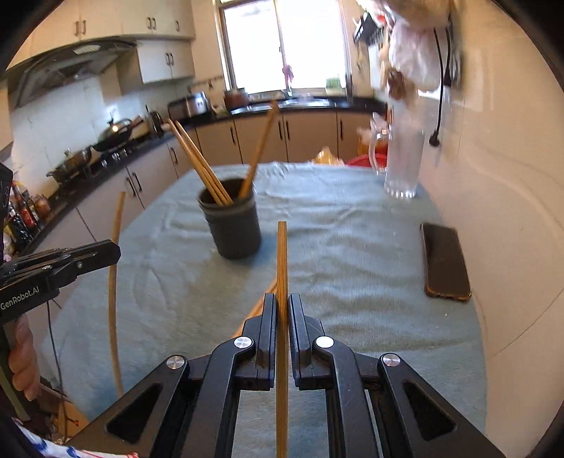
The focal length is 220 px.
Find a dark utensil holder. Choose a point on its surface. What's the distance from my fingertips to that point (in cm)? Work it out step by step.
Where the fingertips would meet: pixel (280, 303), depth ~ 12.9 cm
Dark utensil holder: pixel (233, 224), depth ~ 28.6 cm
Ahead = object depth - fingertip depth = 28.6 - 12.9 = 15.7 cm
Right of the fingertips ~ -6.1 cm
Down from the fingertips ~ -6.2 cm
Distance = sqrt(ahead**2 + right**2 + down**2) = sqrt(15.7**2 + (-6.1)**2 + (-6.2)**2) = 17.9 cm
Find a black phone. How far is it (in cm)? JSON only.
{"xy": [447, 280], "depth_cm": 23.6}
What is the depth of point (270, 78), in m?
1.619
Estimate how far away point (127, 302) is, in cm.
27.8
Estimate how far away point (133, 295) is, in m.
0.288
